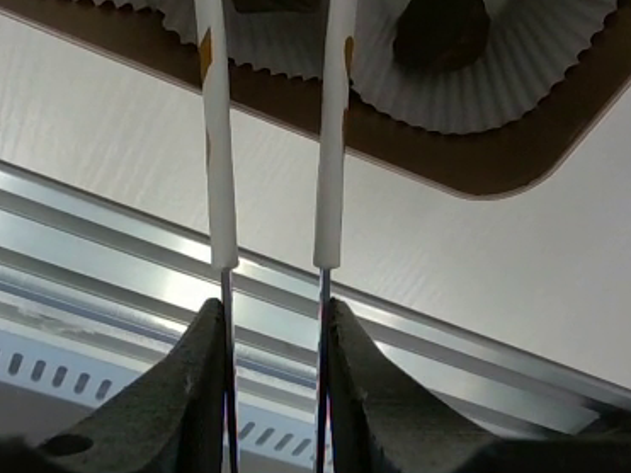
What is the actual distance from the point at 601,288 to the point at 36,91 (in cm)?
24.0

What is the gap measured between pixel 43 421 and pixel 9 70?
8.06 inches

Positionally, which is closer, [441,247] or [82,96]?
[82,96]

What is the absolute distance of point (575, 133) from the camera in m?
0.173

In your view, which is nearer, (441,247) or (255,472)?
(441,247)

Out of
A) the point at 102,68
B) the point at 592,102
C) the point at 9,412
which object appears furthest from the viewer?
the point at 9,412

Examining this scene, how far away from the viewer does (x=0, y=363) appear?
1.032 feet

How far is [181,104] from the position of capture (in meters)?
0.228

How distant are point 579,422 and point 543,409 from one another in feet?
0.083

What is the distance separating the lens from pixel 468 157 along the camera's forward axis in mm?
197

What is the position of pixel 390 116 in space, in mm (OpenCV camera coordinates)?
(23, -37, 202)

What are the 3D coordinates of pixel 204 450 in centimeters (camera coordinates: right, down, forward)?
(-1.6, 3.0, 9.5)

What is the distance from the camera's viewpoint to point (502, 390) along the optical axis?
0.337 meters

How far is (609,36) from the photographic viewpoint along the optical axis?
17.6cm

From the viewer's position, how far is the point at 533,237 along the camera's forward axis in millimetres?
271

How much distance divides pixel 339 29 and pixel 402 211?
123 millimetres

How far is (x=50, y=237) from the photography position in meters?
0.266

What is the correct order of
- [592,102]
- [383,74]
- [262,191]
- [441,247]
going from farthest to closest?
[441,247] → [262,191] → [383,74] → [592,102]

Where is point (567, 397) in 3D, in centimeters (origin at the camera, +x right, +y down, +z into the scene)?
(12.7, 8.1, 34.2)

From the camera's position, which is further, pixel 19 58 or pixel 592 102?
pixel 19 58

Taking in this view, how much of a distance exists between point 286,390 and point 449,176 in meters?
0.181

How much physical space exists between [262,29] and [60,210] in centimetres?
12.3

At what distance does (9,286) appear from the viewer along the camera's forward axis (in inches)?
11.12
